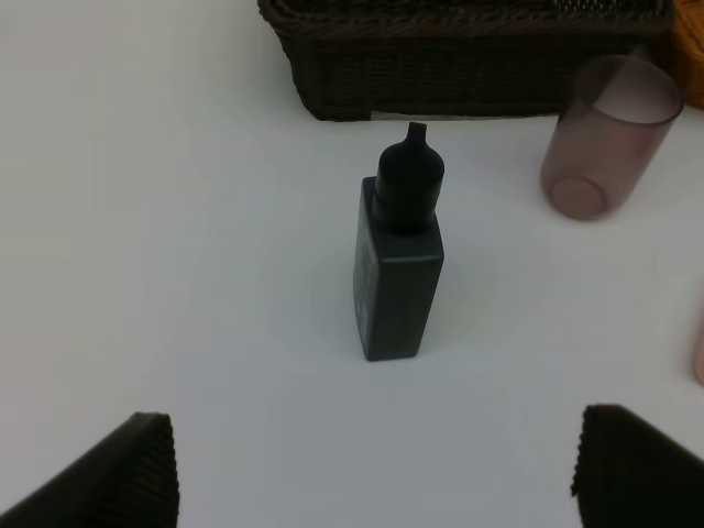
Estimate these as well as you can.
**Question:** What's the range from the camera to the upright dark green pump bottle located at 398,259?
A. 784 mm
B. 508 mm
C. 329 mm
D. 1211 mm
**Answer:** C

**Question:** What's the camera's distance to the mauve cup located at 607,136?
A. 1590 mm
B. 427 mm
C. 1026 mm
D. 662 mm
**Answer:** B

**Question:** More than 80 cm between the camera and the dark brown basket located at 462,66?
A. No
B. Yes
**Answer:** A

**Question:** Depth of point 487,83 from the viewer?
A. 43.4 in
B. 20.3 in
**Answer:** B

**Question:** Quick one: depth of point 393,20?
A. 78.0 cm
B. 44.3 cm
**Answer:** B

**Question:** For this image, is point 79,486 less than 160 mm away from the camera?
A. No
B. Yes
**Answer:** B

